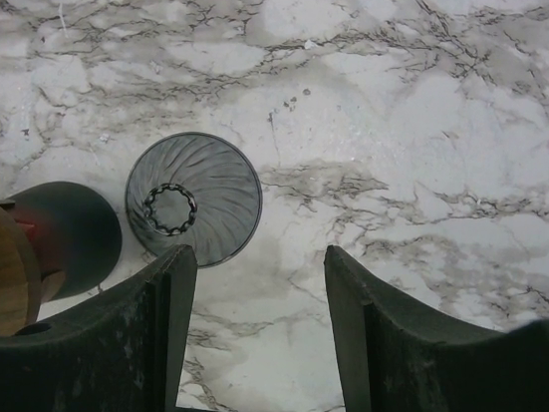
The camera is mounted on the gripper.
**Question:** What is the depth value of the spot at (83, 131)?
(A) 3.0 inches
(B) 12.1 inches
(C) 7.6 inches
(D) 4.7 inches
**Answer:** (B)

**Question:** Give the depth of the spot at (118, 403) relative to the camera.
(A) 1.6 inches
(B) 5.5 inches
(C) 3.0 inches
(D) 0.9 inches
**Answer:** (C)

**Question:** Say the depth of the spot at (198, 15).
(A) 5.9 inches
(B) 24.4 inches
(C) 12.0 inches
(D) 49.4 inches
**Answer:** (C)

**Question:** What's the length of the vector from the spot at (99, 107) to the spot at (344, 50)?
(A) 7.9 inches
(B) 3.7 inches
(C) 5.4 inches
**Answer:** (A)

